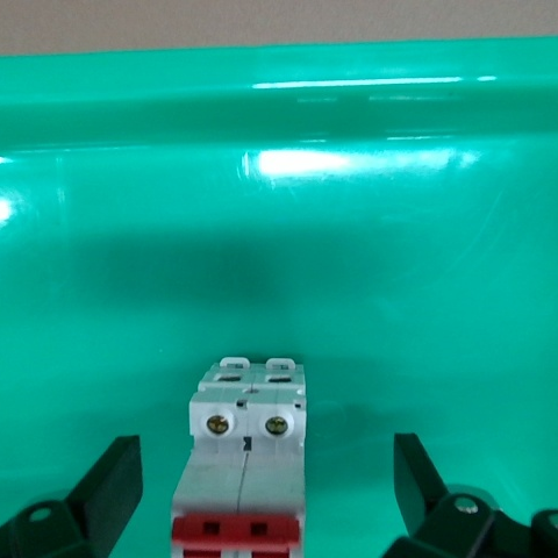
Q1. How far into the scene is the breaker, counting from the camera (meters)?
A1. Roughly 0.129 metres.

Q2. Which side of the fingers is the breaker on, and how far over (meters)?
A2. Left by 0.005 metres.

